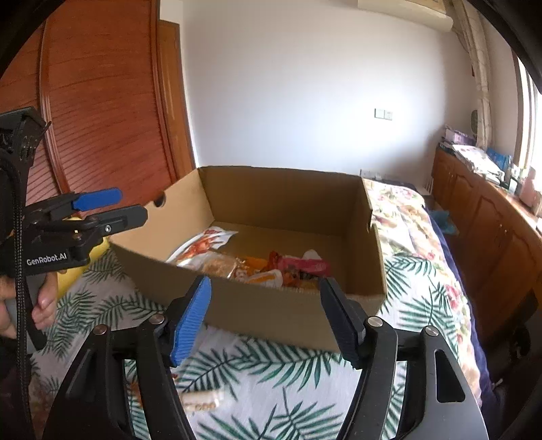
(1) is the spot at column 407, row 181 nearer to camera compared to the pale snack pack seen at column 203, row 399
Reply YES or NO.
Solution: NO
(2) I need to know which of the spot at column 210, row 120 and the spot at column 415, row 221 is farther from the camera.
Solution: spot at column 210, row 120
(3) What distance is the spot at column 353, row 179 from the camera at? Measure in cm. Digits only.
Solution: 30.9
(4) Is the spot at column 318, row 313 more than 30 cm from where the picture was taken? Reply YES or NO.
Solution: NO
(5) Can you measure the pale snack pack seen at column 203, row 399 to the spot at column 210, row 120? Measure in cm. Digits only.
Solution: 225.8
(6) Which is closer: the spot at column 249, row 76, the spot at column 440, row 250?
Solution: spot at column 440, row 250
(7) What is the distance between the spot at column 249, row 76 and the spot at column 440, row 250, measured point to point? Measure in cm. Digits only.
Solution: 197.0
